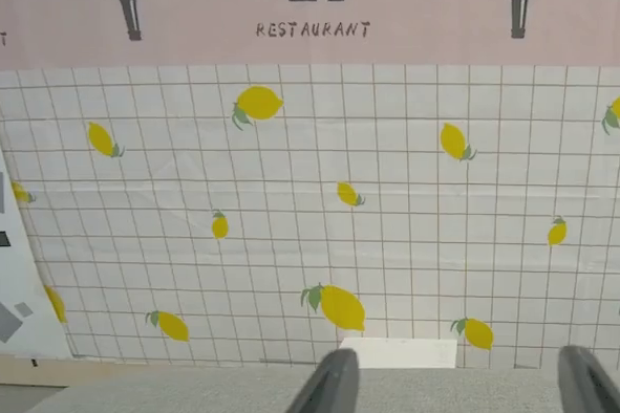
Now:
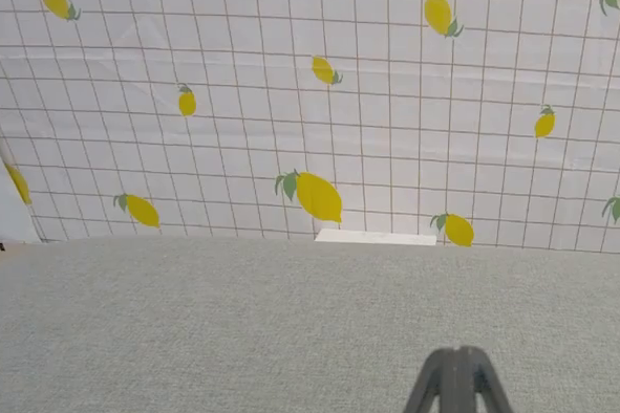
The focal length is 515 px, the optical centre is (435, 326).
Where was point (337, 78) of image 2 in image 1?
[360, 200]
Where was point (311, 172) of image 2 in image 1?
[335, 285]
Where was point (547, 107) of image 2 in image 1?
[558, 217]
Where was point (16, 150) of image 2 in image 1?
[55, 273]
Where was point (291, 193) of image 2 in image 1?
[315, 305]
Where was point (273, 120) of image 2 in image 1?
[300, 239]
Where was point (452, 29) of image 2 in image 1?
[466, 154]
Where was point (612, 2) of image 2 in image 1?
[613, 123]
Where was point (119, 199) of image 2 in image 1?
[151, 316]
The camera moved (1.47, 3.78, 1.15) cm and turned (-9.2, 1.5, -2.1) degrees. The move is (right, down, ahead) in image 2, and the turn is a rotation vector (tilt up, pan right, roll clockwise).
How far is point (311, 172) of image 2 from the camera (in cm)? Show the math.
Match in image 1: (335, 285)
Lens distortion: small
Without the rotation = (335, 285) rotated by (9.2, -1.5, 2.1) degrees = (321, 195)
Parallax in y = 195 - 172 = 23 px
Pixels from centre = 195 - 326 = -131 px
Depth = (focal length × move down - pixels from centre × move ahead) / parallax = (515 × 3.78 - (-131) × 1.15) / 23 = (1946.7 - (-150.65)) / 23 = 2097.35 / 23 = 91.2 cm
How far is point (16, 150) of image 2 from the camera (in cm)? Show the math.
Match in image 1: (55, 273)
Lens distortion: too large to triangulate
Estimated depth ≈ 90.4 cm
